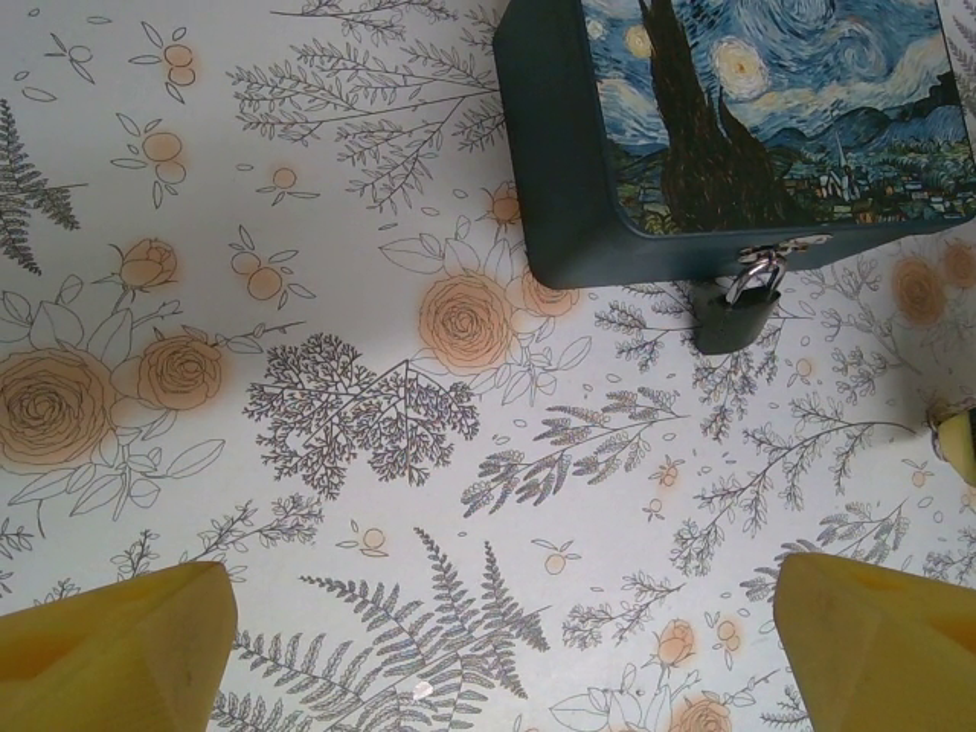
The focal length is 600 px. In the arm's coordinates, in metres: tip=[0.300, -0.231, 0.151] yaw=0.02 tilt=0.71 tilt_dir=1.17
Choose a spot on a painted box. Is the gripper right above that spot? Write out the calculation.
Painted box: at (748, 122)
Going straight down, the gripper lands at: (383, 525)
Offset right in the picture ≈ 0.111 m
Offset up in the picture ≈ 0.136 m
Picture right, in the arm's axes = (cos(yaw), sin(yaw)) = (cos(0.02), sin(0.02)) = (1.000, 0.020)
Picture up, in the arm's axes = (-sin(yaw), cos(yaw)) = (-0.020, 1.000)
Move = offset right × picture right + offset up × picture up = 0.111 × (1.000, 0.020) + 0.136 × (-0.020, 1.000) = (0.108, 0.138) m
Goal = tip + move = (0.300, -0.231) + (0.108, 0.138) = (0.408, -0.093) m
Length of the move = √(0.108² + 0.138²) = 0.175 m
Lined up (within 0.02 m)? 0.175 ≥ 0.02, so no
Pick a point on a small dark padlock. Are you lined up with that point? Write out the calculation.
Small dark padlock: at (735, 311)
Going straight down, the gripper lands at: (383, 525)
Offset right in the picture ≈ 0.141 m
Offset up in the picture ≈ 0.084 m
Picture right, in the arm's axes = (cos(yaw), sin(yaw)) = (cos(0.02), sin(0.02)) = (1.000, 0.020)
Picture up, in the arm's axes = (-sin(yaw), cos(yaw)) = (-0.020, 1.000)
Move = offset right × picture right + offset up × picture up = 0.141 × (1.000, 0.020) + 0.084 × (-0.020, 1.000) = (0.139, 0.087) m
Goal = tip + move = (0.300, -0.231) + (0.139, 0.087) = (0.439, -0.144) m
Length of the move = √(0.139² + 0.087²) = 0.164 m
Lined up (within 0.02 m)? 0.164 ≥ 0.02, so no
